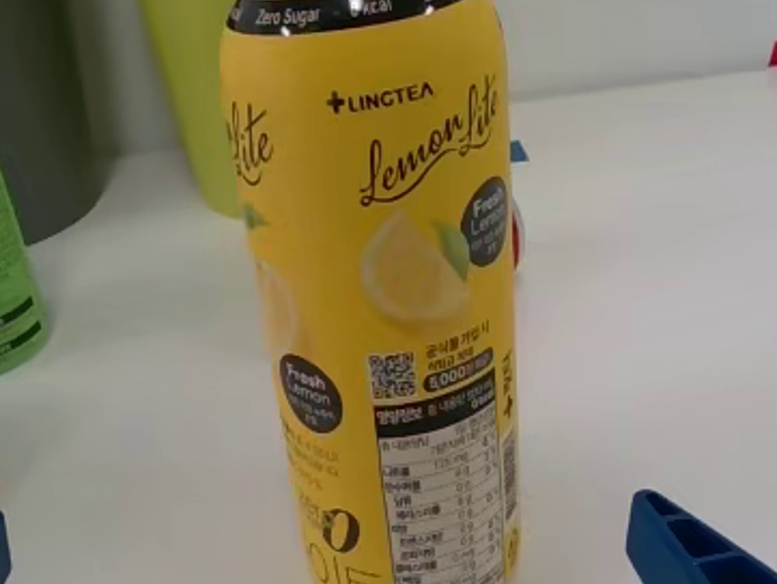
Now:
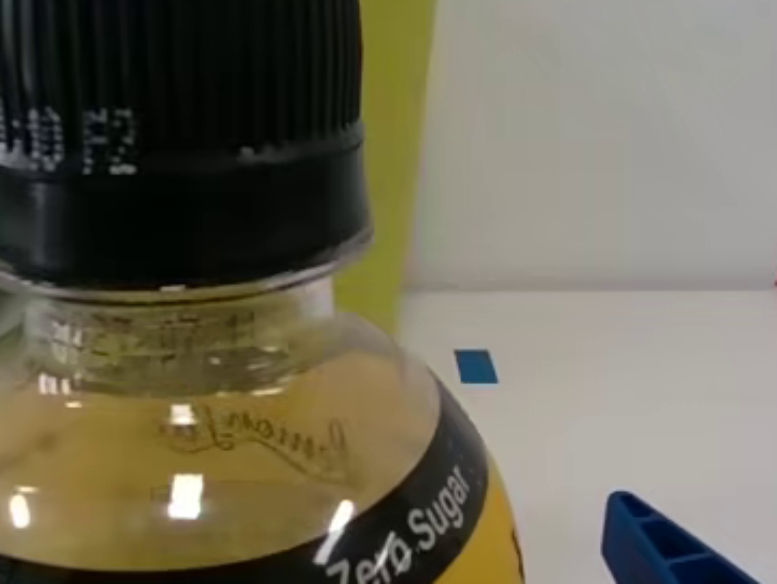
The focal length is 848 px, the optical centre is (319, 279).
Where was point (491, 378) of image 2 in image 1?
[523, 158]
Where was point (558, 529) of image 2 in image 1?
[580, 240]
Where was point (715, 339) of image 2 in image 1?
[712, 110]
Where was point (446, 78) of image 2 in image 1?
out of view
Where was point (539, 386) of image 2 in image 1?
[563, 159]
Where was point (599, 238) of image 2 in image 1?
[608, 43]
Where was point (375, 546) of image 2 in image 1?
out of view
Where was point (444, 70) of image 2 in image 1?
out of view
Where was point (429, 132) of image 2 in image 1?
out of view
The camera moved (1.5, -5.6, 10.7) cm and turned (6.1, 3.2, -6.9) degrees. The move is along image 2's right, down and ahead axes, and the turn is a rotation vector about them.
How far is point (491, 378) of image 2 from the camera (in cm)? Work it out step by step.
Match in image 1: (523, 158)
Lens distortion: small
Corrected for the turn = (523, 158) rotated by (-6.1, -3.2, 6.9) degrees = (480, 272)
Shift in y = 272 - 378 = -106 px
Pixels from centre = 272 - 279 = -7 px
Depth = (focal length * move down - pixels from centre * move ahead) / shift = (848 * (-5.6) - (-7) * 10.7) / (-106) = (-4748.8 - (-74.9)) / (-106) = -4673.9 / (-106) = 44.1 cm
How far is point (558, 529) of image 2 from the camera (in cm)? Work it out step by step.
Match in image 1: (580, 240)
Lens distortion: small
Corrected for the turn = (580, 240) rotated by (-6.1, -3.2, 6.9) degrees = (527, 359)
Shift in y = 359 - 529 = -170 px
Pixels from centre = 359 - 279 = 80 px
Depth = (focal length * move down - pixels from centre * move ahead) / shift = (848 * (-5.6) - 80 * 10.7) / (-170) = (-4748.8 - 856) / (-170) = -5604.8 / (-170) = 33.0 cm
